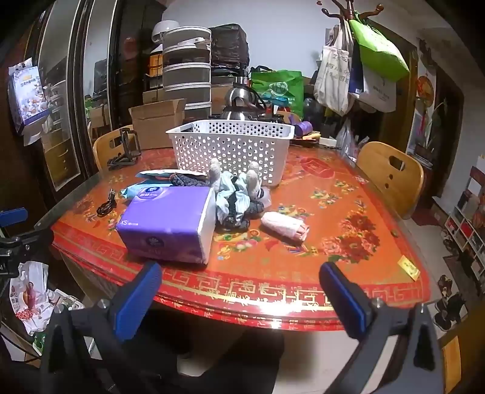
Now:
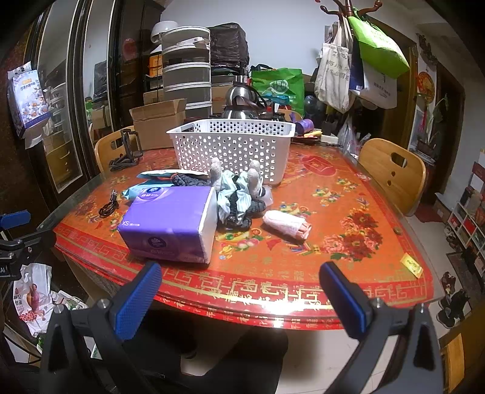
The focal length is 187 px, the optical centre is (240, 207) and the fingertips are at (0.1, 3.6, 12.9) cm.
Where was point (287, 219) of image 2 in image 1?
[285, 220]
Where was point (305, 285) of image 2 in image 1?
[303, 286]
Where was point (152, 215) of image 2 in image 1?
[151, 214]
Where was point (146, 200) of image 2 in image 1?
[144, 200]
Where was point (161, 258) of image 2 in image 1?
[159, 258]
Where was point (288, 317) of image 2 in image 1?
[286, 318]
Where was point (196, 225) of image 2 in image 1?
[195, 226]
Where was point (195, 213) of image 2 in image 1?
[194, 213]
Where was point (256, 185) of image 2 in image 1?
[255, 187]
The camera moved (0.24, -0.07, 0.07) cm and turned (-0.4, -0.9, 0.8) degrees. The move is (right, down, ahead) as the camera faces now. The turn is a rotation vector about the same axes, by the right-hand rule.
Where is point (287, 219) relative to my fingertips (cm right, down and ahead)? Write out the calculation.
Match in image 1: (285, 220)
Lens distortion: small
Corrected for the turn = (285, 220) rotated by (0.4, 0.9, -0.8) degrees = (288, 218)
Shift in x = 288 - 287 = 1 px, too small to triangulate
Depth ~ 28.4 cm
Right of the camera ~ 7.3 cm
Down from the camera ~ 1.8 cm
Offset = (right, down, depth) - fingertips = (7.3, 1.8, 28.4) - (0.1, 3.6, 12.9) = (7.2, -1.8, 15.5) cm
Between the fingers? no
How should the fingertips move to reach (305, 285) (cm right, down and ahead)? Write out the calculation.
Match in image 1: (303, 286)
Lens distortion: too large to triangulate
Depth ~ 21.6 cm
Right of the camera ~ 8.4 cm
Down from the camera ~ 10.1 cm
Offset = (right, down, depth) - fingertips = (8.4, 10.1, 21.6) - (0.1, 3.6, 12.9) = (8.3, 6.5, 8.7) cm
Between the fingers? no
